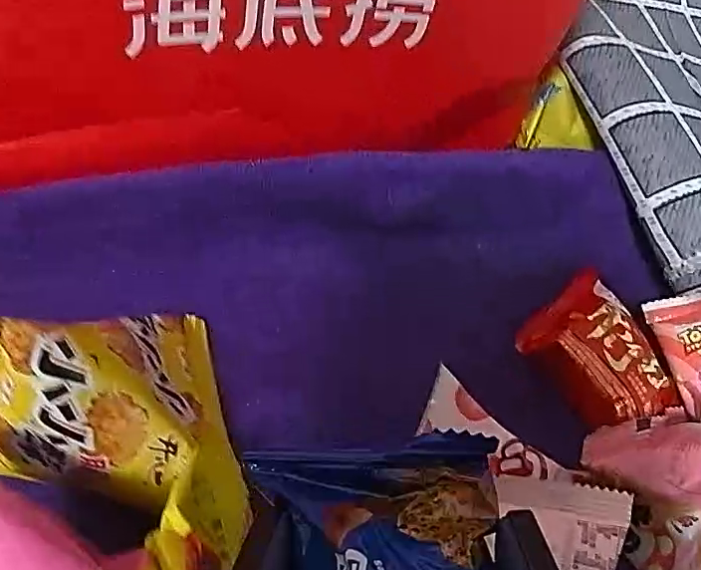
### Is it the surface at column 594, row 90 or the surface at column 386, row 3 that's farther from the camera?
The surface at column 594, row 90.

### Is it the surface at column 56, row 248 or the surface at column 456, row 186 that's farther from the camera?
The surface at column 456, row 186.

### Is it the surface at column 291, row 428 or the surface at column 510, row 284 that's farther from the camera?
The surface at column 510, row 284.

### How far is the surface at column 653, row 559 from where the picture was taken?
16.1cm.

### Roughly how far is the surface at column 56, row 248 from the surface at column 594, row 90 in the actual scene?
21.9cm.

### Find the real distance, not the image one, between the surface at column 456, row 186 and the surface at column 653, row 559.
14.9cm.

